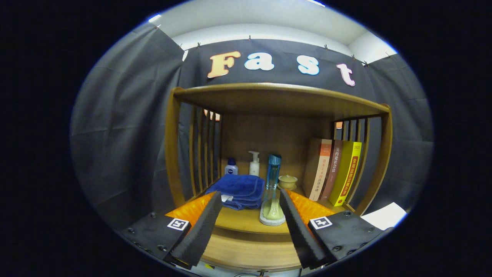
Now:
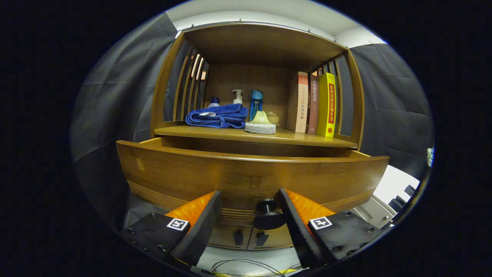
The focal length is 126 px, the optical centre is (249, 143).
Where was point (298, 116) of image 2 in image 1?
[313, 188]
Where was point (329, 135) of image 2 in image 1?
[338, 205]
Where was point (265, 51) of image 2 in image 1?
[285, 109]
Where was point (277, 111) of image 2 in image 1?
[294, 172]
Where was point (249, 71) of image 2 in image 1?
[266, 125]
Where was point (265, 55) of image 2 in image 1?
[284, 111]
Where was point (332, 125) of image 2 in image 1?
[343, 197]
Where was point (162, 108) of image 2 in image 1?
[181, 197]
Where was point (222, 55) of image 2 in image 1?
[235, 110]
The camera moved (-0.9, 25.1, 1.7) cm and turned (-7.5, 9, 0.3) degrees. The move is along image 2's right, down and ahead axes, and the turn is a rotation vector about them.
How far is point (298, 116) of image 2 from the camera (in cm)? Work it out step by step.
Match in image 1: (313, 188)
Lens distortion: too large to triangulate
Depth by eye ≈ 42.3 cm
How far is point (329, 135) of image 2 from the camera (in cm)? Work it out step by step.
Match in image 1: (338, 205)
Lens distortion: too large to triangulate
Depth by eye ≈ 37.6 cm
